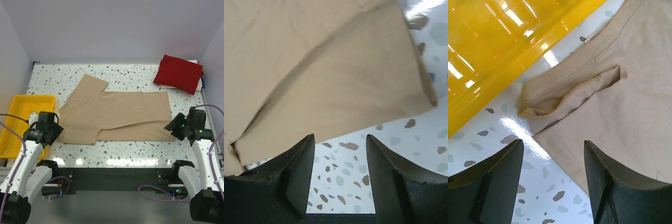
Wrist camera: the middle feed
the tan cloth at column 305, row 70 offset left or right (metres; use signs: + is right):
-0.048
the tan cloth at column 305, row 70 range from camera (metres):
0.250
